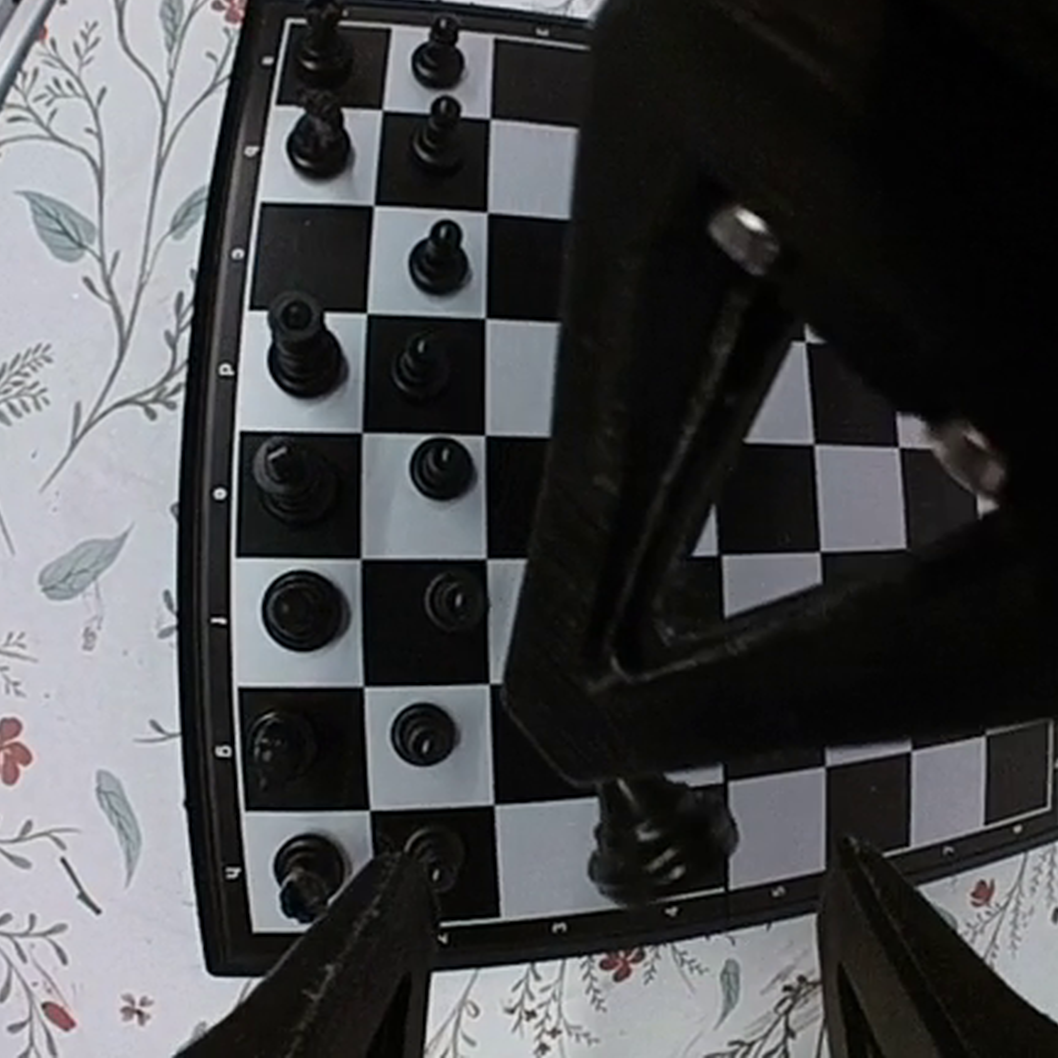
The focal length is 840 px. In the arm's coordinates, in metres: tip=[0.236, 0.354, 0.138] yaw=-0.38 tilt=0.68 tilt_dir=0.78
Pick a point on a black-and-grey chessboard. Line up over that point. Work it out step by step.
Black-and-grey chessboard: at (833, 493)
Where the gripper would land: (473, 742)
Error right in the image ~ 0.103 m
Error up in the image ~ 0.068 m
Image right, in the arm's axes = (cos(yaw), sin(yaw)) = (cos(-0.38), sin(-0.38)) = (0.929, -0.371)
Image up, in the arm's axes = (-sin(yaw), cos(yaw)) = (0.371, 0.929)
Move = error right * image right + error up * image up = 0.103 * (0.929, -0.371) + 0.068 * (0.371, 0.929) = (0.121, 0.025) m
New position = tip + move = (0.236, 0.354) + (0.121, 0.025) = (0.357, 0.379) m
Length of the move = sqrt(0.121**2 + 0.025**2) = 0.124 m
Already lined up (within 0.02 m)? 0.124 >= 0.02, so no
